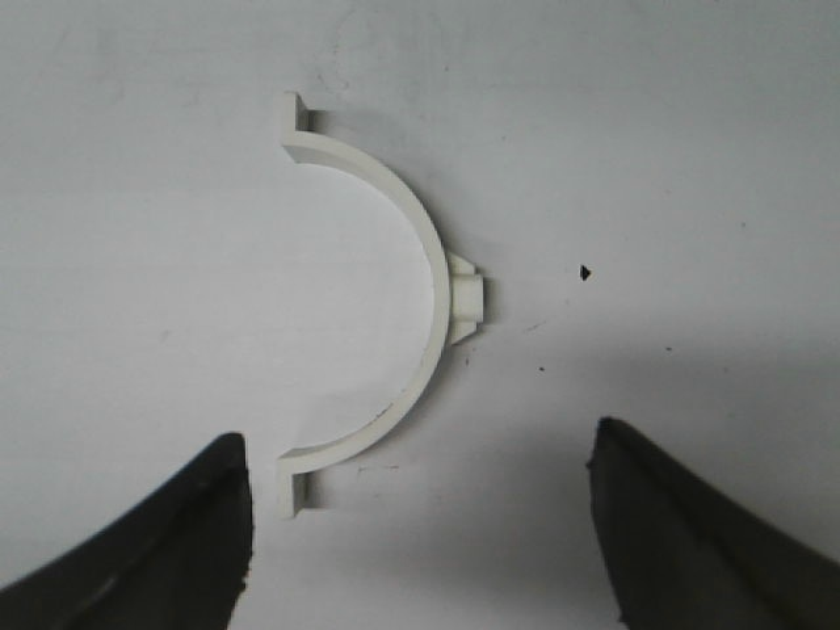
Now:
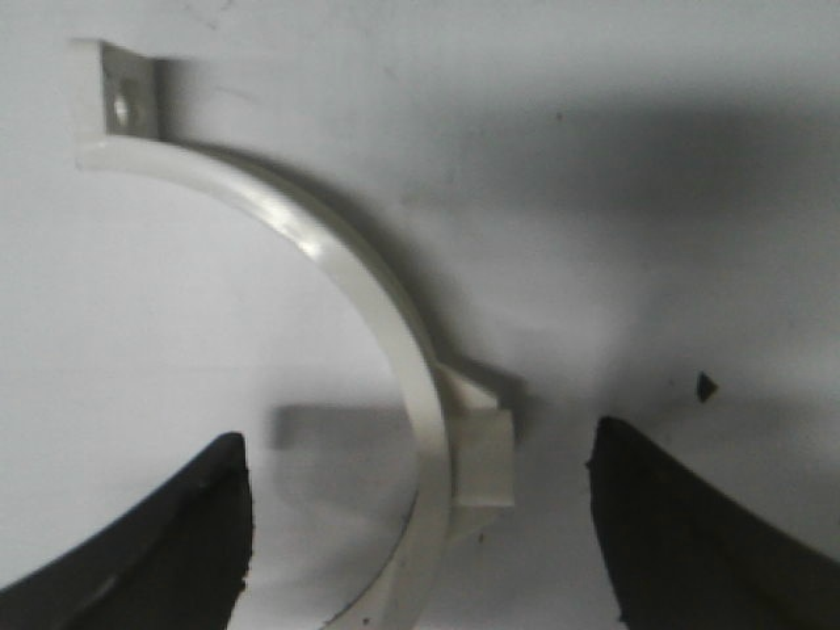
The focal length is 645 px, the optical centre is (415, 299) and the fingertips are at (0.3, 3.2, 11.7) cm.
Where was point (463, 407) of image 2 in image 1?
[457, 272]
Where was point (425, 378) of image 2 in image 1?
[439, 246]
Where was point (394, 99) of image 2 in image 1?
[423, 129]
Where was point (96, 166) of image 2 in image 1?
[290, 144]
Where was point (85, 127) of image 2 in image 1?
[287, 127]
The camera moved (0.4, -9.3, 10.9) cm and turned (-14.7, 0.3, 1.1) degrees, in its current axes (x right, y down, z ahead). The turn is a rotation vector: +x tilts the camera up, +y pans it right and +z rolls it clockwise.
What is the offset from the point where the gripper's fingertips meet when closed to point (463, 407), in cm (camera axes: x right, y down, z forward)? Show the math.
Match in image 1: (457, 272)
Lens distortion: small
Without the rotation = (457, 272) rotated by (14.7, -0.3, -1.1) degrees = (453, 100)
Parallax in y = 100 − 407 = -307 px
Pixels from centre = 100 − 299 = -199 px
Depth = (focal length × move down − pixels from centre × move ahead) ÷ parallax = (645 × (-9.3) − (-199) × 10.9) ÷ (-307) = (-5998.5 − (-2169.1)) ÷ (-307) = -3829.4 ÷ (-307) = 12.5 cm
Right of the camera = (x − centre x) × depth ÷ focal length = (463 − 415) × 12.5 ÷ 645 = 0.9 cm
Down from the camera = (y − centre y) × depth ÷ focal length = (407 − 299) × 12.5 ÷ 645 = 2.1 cm
From the fingertips = (right, down, depth) − fingertips = (0.9, 2.1, 12.5) − (0.3, 3.2, 11.7) = (0.6, -1.1, 0.8) cm
Would closing now pinch that exact spot? maybe
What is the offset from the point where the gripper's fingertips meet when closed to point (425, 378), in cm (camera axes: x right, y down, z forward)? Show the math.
Match in image 1: (439, 246)
Lens distortion: small
Without the rotation = (439, 246) rotated by (14.7, -0.3, -1.1) degrees = (434, 71)
Parallax in y = 71 − 378 = -307 px
Pixels from centre = 71 − 299 = -228 px
Depth = (focal length × move down − pixels from centre × move ahead) ÷ parallax = (645 × (-9.3) − (-228) × 10.9) ÷ (-307) = (-5998.5 − (-2485.2)) ÷ (-307) = -3513.3 ÷ (-307) = 11.4 cm
Right of the camera = (x − centre x) × depth ÷ focal length = (425 − 415) × 11.4 ÷ 645 = 0.2 cm
Down from the camera = (y − centre y) × depth ÷ focal length = (378 − 299) × 11.4 ÷ 645 = 1.4 cm
From the fingertips = (right, down, depth) − fingertips = (0.2, 1.4, 11.4) − (0.3, 3.2, 11.7) = (-0.1, -1.8, -0.3) cm
Would closing now pinch that exact spot? maybe
